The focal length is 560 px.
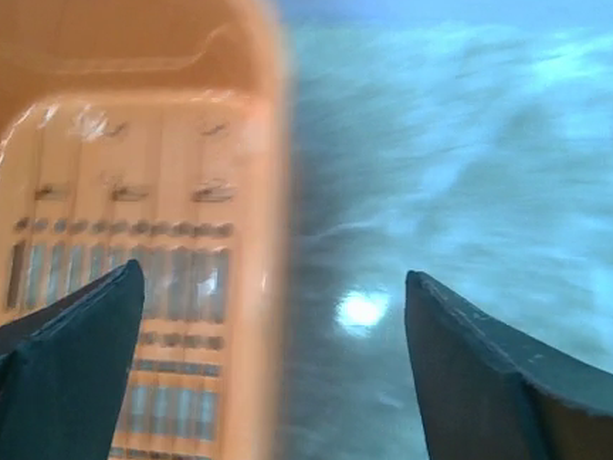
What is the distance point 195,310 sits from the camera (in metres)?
0.379

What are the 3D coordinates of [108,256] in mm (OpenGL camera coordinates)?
(-141, -19, -393)

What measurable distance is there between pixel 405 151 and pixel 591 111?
0.423 ft

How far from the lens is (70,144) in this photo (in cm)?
40.7

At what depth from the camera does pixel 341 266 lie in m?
0.391

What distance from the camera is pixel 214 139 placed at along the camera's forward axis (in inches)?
15.30

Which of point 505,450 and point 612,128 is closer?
point 505,450

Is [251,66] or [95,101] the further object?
[95,101]

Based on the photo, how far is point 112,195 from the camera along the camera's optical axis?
1.305ft

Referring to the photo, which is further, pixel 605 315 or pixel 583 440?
pixel 605 315

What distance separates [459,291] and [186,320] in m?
0.185

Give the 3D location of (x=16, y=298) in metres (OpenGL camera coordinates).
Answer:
(-0.211, -0.050, -0.399)

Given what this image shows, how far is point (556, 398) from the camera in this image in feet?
0.222

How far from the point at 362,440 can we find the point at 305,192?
17.4 centimetres

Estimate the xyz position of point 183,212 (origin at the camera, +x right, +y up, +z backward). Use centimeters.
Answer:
(-8.6, 1.3, -38.9)

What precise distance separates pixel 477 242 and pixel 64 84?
1.025 feet

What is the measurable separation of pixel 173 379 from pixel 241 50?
0.219m

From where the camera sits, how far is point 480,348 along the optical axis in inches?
3.65

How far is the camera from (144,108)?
399 millimetres

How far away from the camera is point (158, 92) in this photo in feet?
1.284

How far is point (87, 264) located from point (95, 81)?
0.131 metres

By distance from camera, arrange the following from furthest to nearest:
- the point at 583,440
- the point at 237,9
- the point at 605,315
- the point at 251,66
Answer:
1. the point at 605,315
2. the point at 251,66
3. the point at 237,9
4. the point at 583,440

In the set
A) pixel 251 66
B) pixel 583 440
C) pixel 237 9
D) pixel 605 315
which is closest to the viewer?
pixel 583 440
